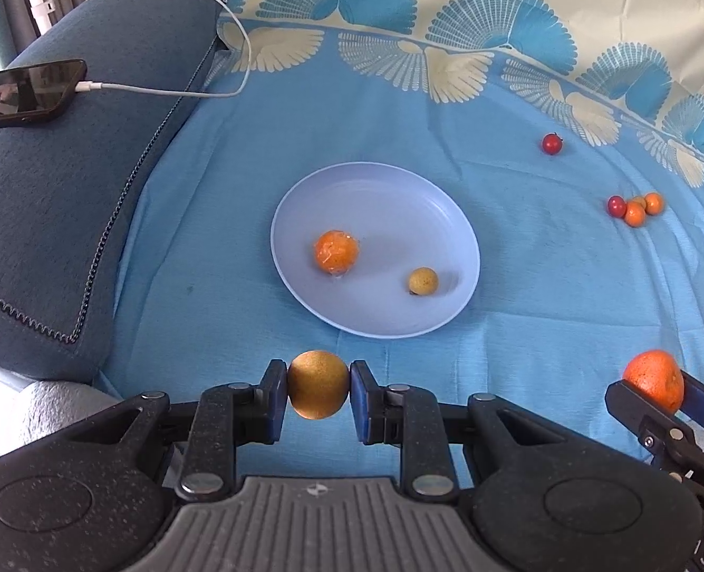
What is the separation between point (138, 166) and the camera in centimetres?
34.2

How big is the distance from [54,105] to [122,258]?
0.16 meters

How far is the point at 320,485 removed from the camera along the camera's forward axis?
0.06m

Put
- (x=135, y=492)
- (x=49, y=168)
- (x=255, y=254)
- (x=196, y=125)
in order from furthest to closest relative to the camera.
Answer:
(x=196, y=125) → (x=255, y=254) → (x=49, y=168) → (x=135, y=492)

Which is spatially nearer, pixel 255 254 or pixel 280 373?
pixel 280 373

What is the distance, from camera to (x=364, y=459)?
28.3 centimetres

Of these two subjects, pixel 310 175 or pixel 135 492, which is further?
pixel 310 175

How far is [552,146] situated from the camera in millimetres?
481

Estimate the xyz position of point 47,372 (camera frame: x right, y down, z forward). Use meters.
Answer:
(-0.222, 0.066, 0.219)

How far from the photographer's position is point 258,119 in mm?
442

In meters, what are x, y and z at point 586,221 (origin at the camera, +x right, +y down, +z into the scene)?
(0.309, -0.082, 0.442)

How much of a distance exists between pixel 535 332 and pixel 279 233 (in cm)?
26.2

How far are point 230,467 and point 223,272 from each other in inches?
11.48

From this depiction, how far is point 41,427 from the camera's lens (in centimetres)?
19.2

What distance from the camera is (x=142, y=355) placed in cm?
29.3

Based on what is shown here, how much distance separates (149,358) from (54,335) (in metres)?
0.09

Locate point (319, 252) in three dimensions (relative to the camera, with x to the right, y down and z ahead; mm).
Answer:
(-28, -29, 334)

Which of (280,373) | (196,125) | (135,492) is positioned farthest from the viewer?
(196,125)

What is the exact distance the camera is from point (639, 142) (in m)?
0.57

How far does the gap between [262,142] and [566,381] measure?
415 mm

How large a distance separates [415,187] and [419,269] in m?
0.10

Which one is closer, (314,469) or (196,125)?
(314,469)

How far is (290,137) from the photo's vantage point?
43.3 centimetres
